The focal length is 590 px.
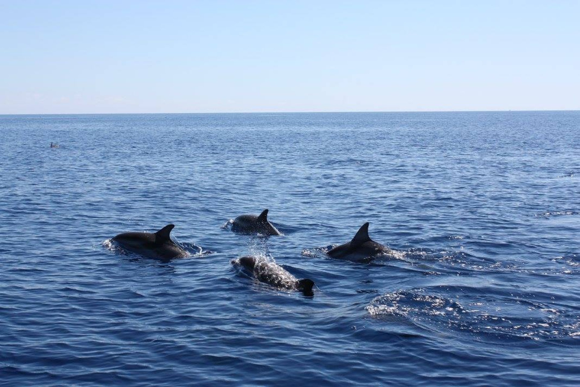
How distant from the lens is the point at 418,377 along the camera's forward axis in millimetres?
11398

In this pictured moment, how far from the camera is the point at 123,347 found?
41.7 ft

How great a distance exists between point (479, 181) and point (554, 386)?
113 feet

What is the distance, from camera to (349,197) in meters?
36.6

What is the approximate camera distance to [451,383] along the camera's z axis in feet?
36.5

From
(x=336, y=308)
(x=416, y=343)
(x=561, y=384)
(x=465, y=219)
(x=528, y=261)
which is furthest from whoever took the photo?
(x=465, y=219)

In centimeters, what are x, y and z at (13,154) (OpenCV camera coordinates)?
(-3283, -467, 6962)

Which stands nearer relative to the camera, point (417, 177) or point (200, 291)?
point (200, 291)

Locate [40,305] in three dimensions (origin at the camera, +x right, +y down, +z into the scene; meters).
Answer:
(-6.64, 2.96, 15.59)

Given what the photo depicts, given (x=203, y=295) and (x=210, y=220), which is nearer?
(x=203, y=295)

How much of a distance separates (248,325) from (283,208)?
18380 mm

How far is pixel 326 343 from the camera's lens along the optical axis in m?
13.0

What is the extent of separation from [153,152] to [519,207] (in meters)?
52.1

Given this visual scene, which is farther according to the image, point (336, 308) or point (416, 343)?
point (336, 308)

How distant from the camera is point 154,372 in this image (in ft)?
38.0

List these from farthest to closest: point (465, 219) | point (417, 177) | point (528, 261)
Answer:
point (417, 177), point (465, 219), point (528, 261)

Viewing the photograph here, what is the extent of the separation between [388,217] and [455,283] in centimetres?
1227

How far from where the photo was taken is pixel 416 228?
26.3 m

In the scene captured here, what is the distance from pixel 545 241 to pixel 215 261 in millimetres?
13047

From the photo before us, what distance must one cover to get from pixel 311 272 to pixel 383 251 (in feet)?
11.0

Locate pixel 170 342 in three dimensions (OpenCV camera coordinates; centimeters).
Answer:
(-266, 331, 1305)

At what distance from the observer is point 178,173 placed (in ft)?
163

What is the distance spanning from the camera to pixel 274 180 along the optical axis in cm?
4553
